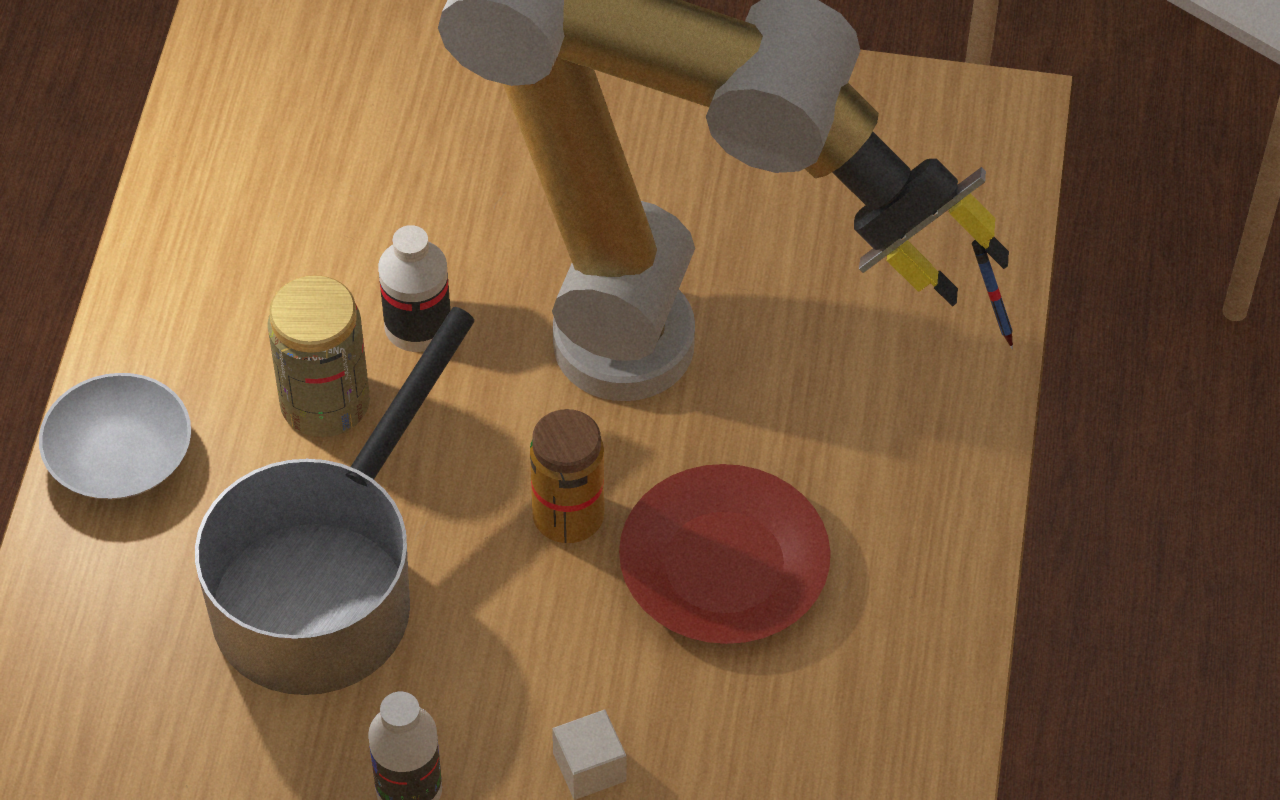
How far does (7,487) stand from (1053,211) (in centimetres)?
125.7

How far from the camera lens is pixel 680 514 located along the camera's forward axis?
2.63 m

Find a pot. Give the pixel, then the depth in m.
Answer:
(317, 555), 2.608 m

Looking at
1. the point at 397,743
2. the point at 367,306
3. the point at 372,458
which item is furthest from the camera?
the point at 367,306

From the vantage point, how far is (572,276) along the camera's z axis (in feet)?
8.60

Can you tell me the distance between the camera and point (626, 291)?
8.521ft

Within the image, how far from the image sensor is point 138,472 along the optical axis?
265.4 centimetres

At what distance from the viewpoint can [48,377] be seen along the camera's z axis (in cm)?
351.5

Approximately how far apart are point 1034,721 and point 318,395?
100.2cm

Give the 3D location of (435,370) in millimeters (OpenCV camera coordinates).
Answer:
(-169, -24, 2586)

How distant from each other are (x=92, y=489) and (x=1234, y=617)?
1.32 meters

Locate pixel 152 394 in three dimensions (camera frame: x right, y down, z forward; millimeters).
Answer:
(-418, -5, 2677)

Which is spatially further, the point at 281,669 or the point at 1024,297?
the point at 1024,297

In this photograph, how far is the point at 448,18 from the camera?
2.37m

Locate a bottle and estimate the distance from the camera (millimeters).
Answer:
[413, 289], 2661 millimeters

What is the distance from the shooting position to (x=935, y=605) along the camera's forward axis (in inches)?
101.91

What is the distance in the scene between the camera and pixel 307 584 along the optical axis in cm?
259.2

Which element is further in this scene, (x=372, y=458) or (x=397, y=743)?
(x=372, y=458)

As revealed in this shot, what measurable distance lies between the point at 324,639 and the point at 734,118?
0.52 m
